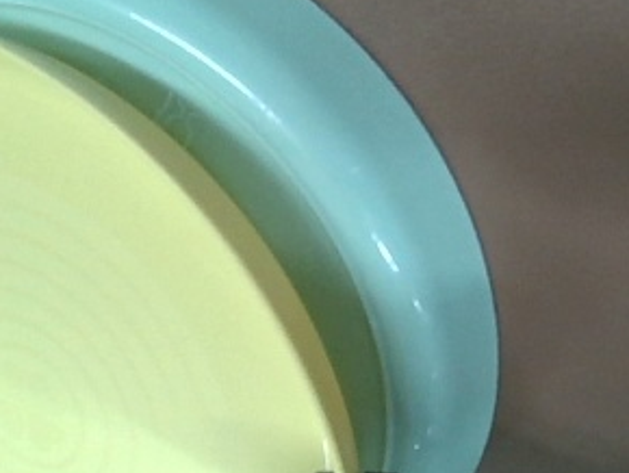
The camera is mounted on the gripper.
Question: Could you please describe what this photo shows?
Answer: A pale yellow, round dish with faint concentric rings sits on or inside a larger glossy turquoise dish with a wide rim. Both are cut off by the edge of the photo, and they rest on a plain brownish surface.

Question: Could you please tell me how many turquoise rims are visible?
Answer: There is one turquoise rim visible.

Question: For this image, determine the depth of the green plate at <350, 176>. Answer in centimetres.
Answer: The camera depth at the green plate at <350, 176> is 15.1 cm.

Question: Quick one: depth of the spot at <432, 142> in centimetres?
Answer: The distance between the lens and the spot at <432, 142> is 16.2 cm.

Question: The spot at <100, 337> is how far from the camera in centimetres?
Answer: The distance between the lens and the spot at <100, 337> is 17.5 cm.

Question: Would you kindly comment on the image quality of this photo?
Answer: The image is somewhat soft and grainy, with bright reflections on the glossy rim.

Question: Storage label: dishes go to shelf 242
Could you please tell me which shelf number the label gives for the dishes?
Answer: Shelf 242

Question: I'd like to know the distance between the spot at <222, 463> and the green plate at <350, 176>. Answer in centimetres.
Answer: As the crow flies, the spot at <222, 463> to the green plate at <350, 176> is 6.7 cm.

